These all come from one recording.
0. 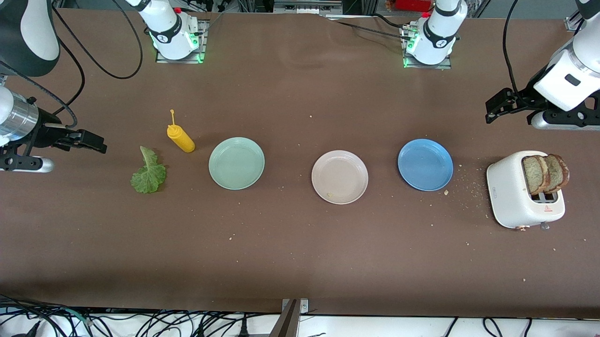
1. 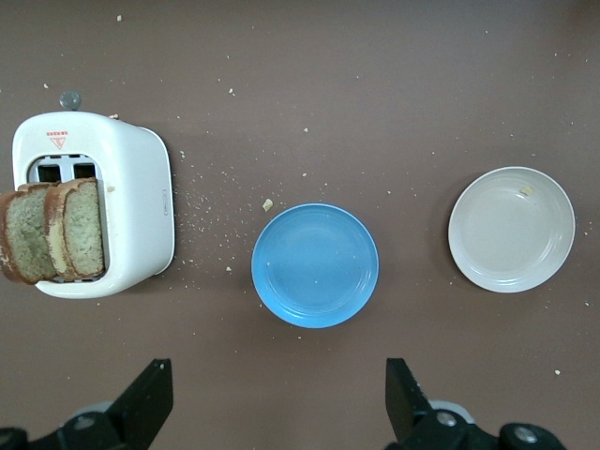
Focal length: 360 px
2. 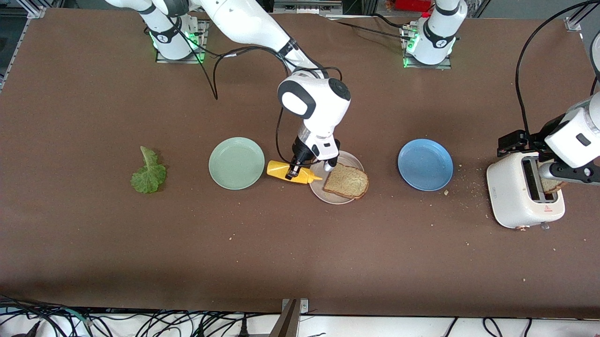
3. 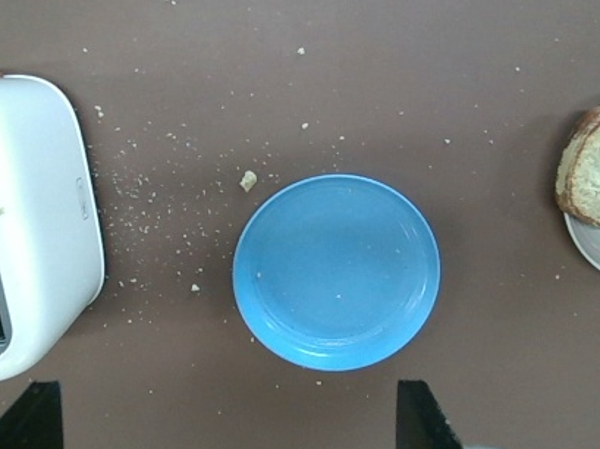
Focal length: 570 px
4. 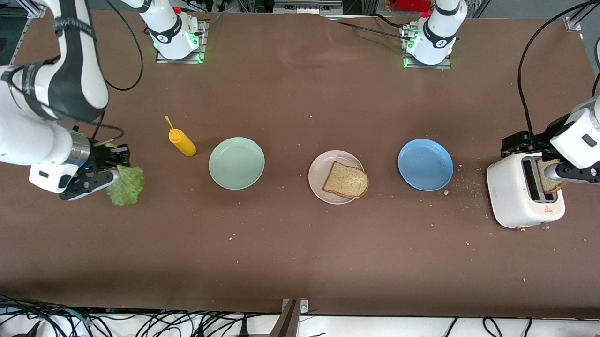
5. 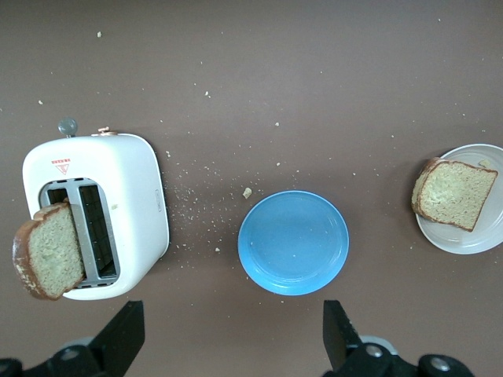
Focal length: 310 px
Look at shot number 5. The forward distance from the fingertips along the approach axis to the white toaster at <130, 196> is 0.24 m.
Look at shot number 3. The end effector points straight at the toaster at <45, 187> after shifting 0.16 m to the left and 0.03 m up.
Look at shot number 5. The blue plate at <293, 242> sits 0.41 m from the gripper's fingertips.
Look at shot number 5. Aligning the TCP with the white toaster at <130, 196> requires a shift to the left.
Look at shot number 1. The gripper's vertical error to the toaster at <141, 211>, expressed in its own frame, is 0.06 m up.
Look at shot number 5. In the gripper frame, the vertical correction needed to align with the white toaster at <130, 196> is 0.03 m up.
